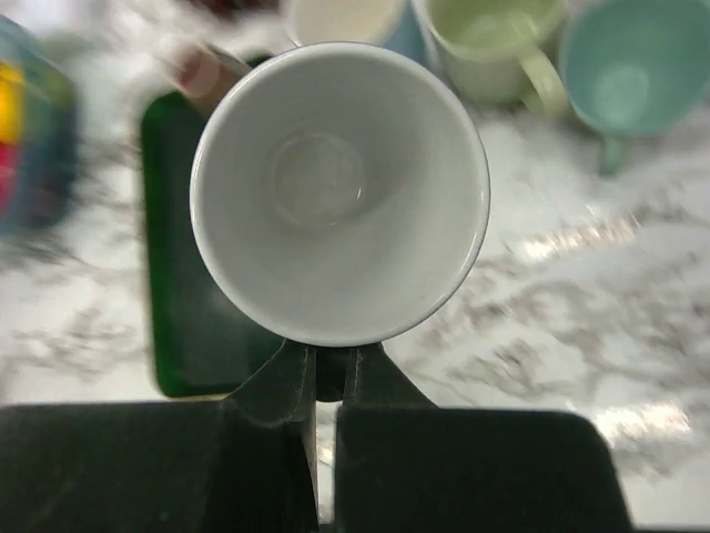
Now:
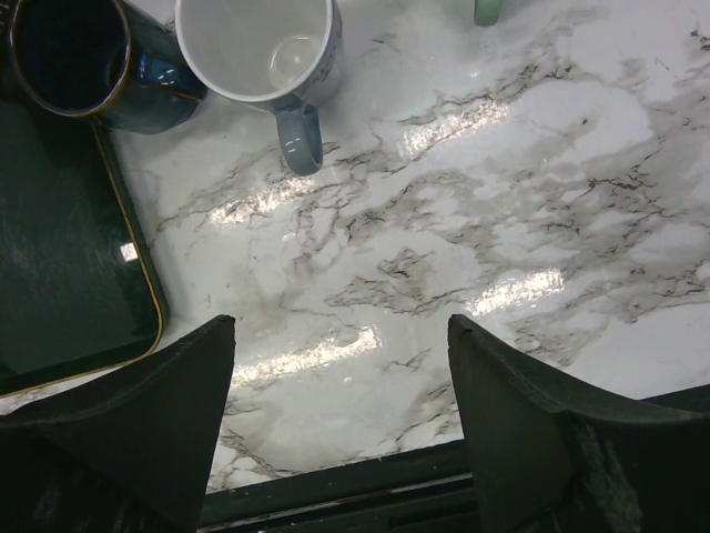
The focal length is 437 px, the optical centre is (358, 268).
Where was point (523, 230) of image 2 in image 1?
[625, 338]
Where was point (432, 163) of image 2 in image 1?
[548, 271]
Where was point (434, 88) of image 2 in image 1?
[557, 213]
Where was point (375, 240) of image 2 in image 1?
[492, 326]
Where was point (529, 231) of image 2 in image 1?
[632, 340]
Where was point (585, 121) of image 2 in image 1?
[691, 254]
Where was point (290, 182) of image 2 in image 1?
hidden
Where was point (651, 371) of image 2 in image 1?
out of view
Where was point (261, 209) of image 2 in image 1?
hidden
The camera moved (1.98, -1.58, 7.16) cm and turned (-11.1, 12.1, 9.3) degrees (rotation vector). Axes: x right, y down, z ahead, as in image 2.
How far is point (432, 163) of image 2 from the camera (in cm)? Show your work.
Same point in image 1: (548, 271)
Lens distortion: small
Without the rotation = (548, 271) rotated by (11.1, -12.1, -9.3) degrees = (441, 166)
Shift in x = 441 - 432 = 9 px, too small to triangulate
Depth ≈ 26.5 cm
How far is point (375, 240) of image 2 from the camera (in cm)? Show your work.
Same point in image 1: (492, 326)
Lens distortion: small
Without the rotation = (492, 326) rotated by (11.1, -12.1, -9.3) degrees = (396, 226)
Shift in x = 396 - 375 = 21 px
Pixels from centre = 396 - 358 = 38 px
Depth = (focal length * move right - pixels from centre * move ahead) / shift = (437 * 1.98 - 38 * 7.16) / 21 = (865.26 - 272.08) / 21 = 593.18 / 21 = 28.2 cm
